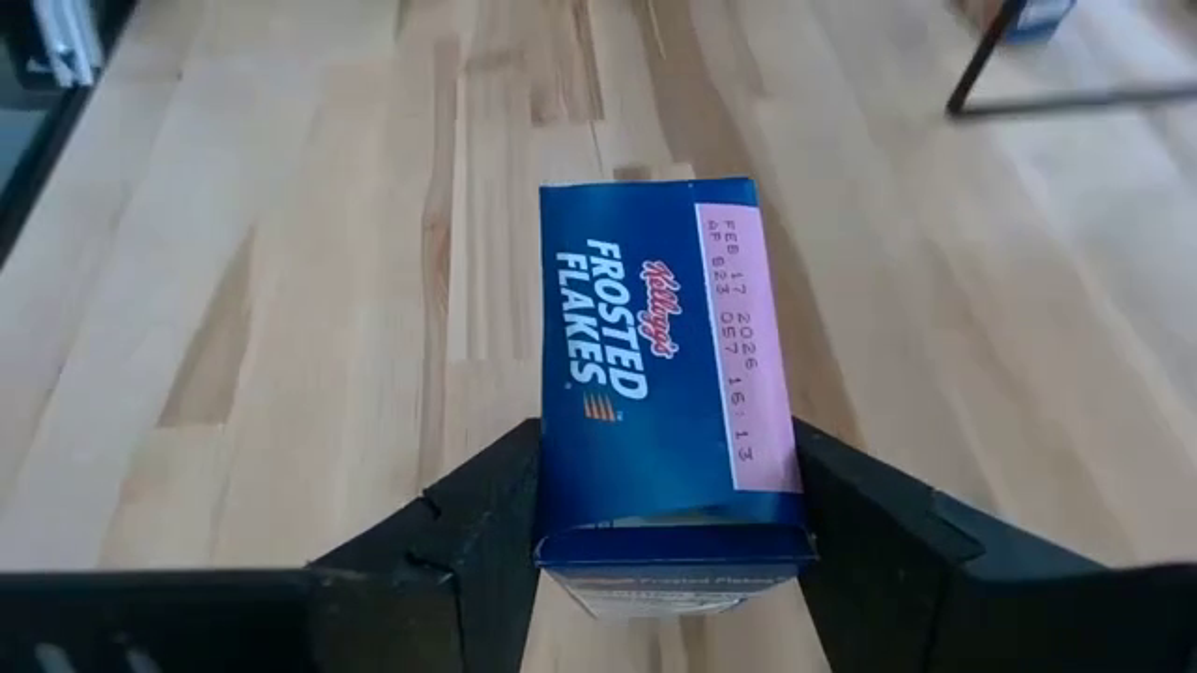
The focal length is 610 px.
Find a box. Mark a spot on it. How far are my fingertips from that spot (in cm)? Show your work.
Where the fingertips would meet: pixel (669, 439), depth ≈ 10.9 cm
Box: pixel (670, 520), depth ≈ 8.5 cm
Ahead = object depth − fingertip depth = 8.5 − 10.9 = -2.4 cm
Right of the fingertips ≈ -0.2 cm
Down from the fingertips ≈ 0.7 cm
Distance = √(ahead² + right² + down²) = √((-2.4)² + (-0.2)² + 0.7²) = 2.5 cm
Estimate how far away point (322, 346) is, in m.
0.28
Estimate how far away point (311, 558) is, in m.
0.23
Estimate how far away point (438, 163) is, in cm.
34.3
